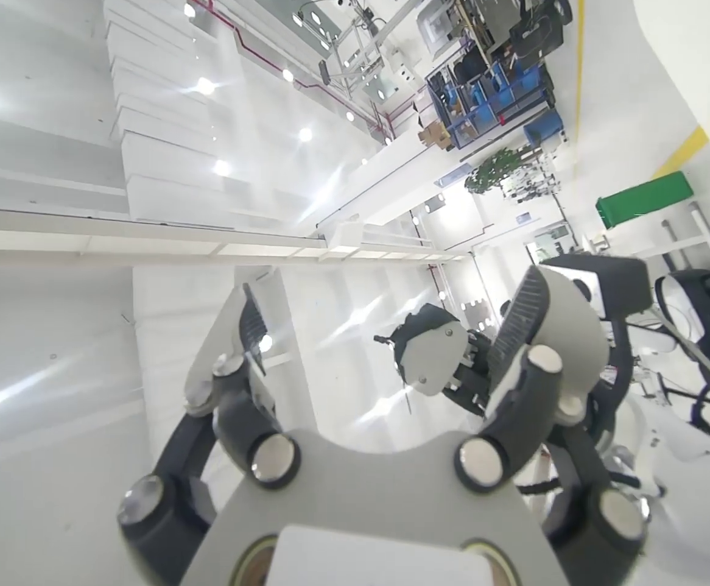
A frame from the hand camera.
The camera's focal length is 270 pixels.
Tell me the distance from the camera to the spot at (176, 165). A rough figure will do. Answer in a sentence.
Looking through the camera, the spot at (176, 165) is about 3.3 m away.
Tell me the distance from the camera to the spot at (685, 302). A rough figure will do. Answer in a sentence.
Looking through the camera, the spot at (685, 302) is about 1.3 m away.
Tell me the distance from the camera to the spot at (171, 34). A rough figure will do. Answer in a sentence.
Looking through the camera, the spot at (171, 34) is about 3.7 m away.
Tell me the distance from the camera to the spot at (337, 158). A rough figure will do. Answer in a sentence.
Looking through the camera, the spot at (337, 158) is about 6.5 m away.
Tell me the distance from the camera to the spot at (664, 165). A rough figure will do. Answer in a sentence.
Looking through the camera, the spot at (664, 165) is about 1.7 m away.
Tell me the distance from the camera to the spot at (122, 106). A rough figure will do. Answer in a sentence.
Looking through the camera, the spot at (122, 106) is about 3.0 m away.
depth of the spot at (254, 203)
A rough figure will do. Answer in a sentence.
From where the picture was taken, the spot at (254, 203) is about 4.5 m away.
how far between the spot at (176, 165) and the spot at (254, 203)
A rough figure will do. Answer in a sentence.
Between the spot at (176, 165) and the spot at (254, 203), the distance is 1.3 m.
